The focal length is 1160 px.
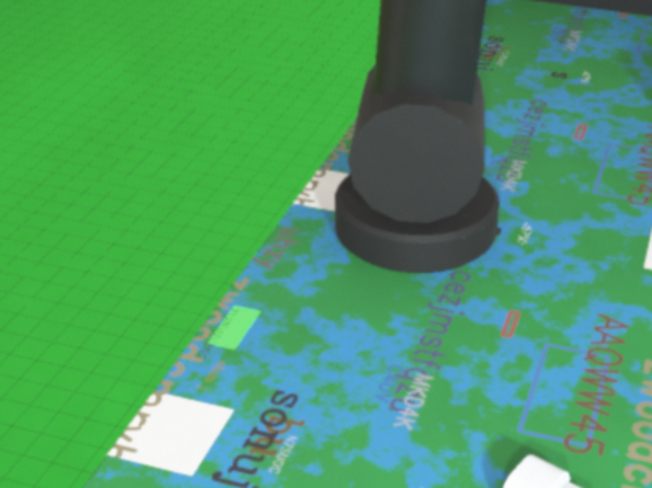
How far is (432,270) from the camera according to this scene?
892 millimetres

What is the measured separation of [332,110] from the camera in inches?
115.93

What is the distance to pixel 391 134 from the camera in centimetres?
84.2

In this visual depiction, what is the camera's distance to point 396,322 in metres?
0.846

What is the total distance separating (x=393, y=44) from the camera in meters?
0.832

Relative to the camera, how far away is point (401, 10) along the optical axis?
0.813m

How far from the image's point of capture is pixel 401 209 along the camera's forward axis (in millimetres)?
876

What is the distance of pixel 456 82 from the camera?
2.754 ft

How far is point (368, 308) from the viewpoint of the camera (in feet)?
2.824
